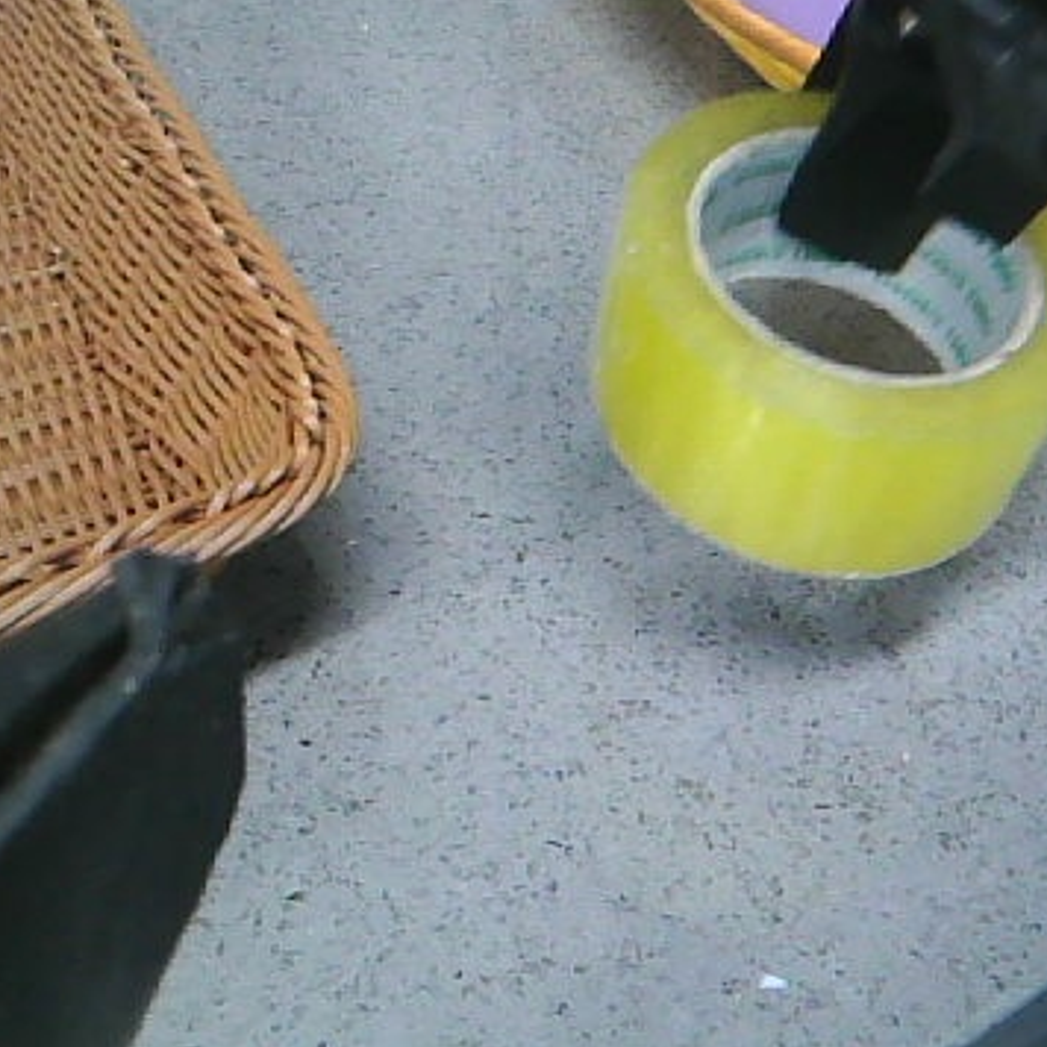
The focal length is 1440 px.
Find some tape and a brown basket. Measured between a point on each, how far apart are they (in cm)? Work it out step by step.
Tape: pixel (830, 416), depth ≈ 28.4 cm
Brown basket: pixel (54, 360), depth ≈ 40.1 cm
Difference across the image ≈ 20.6 cm
Depth difference = 40.1 - 28.4 = 11.7 cm
Straight-line distance = sqrt(difference across the image^2 + depth difference^2) = sqrt(20.6^2 + 11.7^2) = 23.7 cm
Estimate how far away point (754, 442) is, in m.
0.290
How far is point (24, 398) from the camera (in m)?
0.386
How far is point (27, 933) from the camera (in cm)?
7.5
